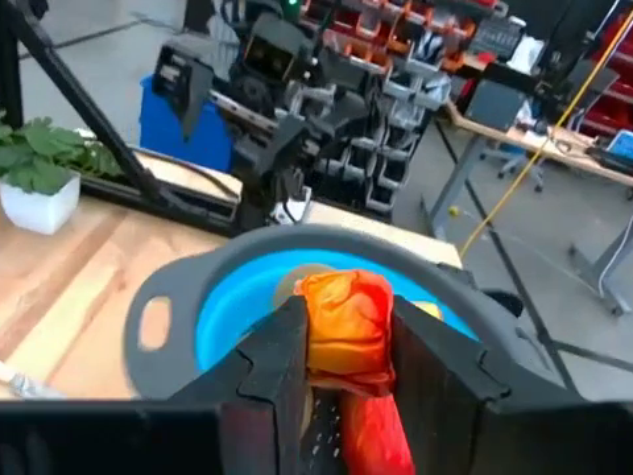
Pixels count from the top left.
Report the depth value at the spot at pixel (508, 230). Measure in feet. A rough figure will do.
10
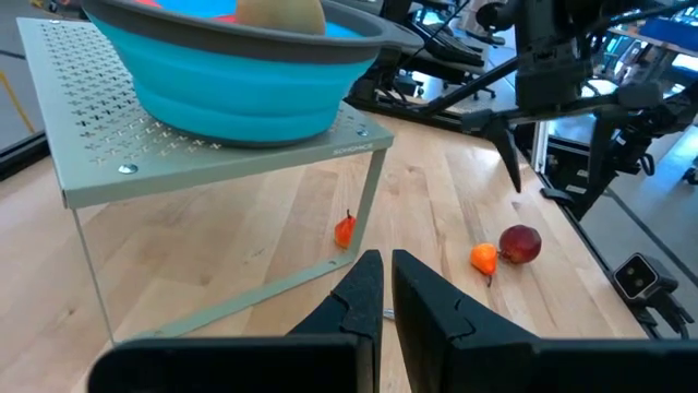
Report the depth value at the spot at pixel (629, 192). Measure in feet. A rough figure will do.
9
